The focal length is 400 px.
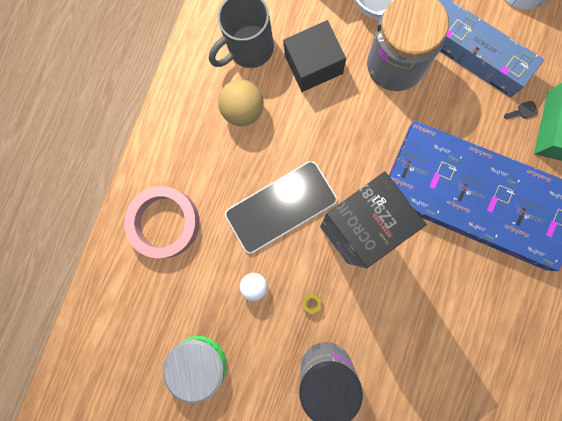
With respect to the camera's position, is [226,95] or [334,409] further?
[226,95]

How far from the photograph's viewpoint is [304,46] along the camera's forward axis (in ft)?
1.87

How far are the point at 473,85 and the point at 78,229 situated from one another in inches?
45.77

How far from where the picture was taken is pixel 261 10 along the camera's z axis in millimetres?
578

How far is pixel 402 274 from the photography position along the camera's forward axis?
57.8 cm

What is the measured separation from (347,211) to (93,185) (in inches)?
43.20

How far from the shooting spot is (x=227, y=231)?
601 millimetres

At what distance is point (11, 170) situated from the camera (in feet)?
4.23

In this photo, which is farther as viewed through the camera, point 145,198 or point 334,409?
point 145,198

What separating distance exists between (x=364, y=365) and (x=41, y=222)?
1138mm

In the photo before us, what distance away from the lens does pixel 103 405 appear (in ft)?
1.92

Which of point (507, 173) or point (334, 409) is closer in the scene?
point (334, 409)

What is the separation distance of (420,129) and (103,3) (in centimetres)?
124.7

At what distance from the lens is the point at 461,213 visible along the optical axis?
551 mm

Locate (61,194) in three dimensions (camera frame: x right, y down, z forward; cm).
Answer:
(-70.2, -5.2, 127.0)

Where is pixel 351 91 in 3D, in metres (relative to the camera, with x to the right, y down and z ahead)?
(0.109, -0.183, 0.612)

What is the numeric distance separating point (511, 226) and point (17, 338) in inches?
54.09

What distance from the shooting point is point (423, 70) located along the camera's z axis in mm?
549

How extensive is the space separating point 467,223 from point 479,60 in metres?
0.23

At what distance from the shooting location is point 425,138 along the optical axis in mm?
565

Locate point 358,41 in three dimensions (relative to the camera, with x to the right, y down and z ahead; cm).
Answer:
(12.1, -26.3, 62.0)
